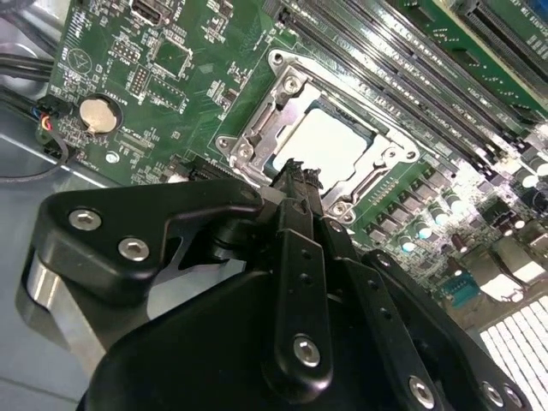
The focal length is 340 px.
Operator: Is pixel 407,253 located more distant from the camera compared to pixel 18,100?
Robot: Yes.
Operator: Distance between pixel 157,69 and pixel 314,116 please
In centimeters, please.
Robot: 8.6 cm.
Operator: Estimate depth: pixel 389,158. In centimeters, please.
Robot: 19.3 cm.
Operator: What's the range from the camera to pixel 55,102 (centimeters)?
Robot: 18.2 cm.
